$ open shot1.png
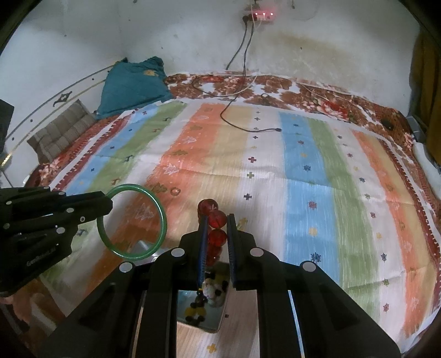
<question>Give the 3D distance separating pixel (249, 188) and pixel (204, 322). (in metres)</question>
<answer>0.266</answer>
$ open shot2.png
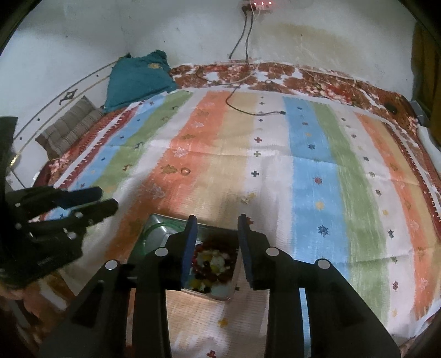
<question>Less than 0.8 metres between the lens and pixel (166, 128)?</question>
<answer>yep</answer>
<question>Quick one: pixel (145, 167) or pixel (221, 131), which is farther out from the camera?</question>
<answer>pixel (221, 131)</answer>
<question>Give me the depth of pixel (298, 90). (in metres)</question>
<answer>0.638</answer>
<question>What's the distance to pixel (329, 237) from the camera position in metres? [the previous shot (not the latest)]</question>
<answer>0.258</answer>
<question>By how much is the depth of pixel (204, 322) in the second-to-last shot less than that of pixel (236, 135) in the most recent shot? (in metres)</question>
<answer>0.264</answer>
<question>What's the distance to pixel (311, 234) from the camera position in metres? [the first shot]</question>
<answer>0.267</answer>
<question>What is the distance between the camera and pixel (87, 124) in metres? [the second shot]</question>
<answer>0.600</answer>
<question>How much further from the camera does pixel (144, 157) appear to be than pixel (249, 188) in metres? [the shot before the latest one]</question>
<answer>0.077</answer>
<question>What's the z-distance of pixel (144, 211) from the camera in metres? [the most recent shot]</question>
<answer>0.300</answer>
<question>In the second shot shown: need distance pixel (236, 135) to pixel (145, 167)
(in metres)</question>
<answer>0.246</answer>
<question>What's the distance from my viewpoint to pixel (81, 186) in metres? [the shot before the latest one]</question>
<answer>0.360</answer>
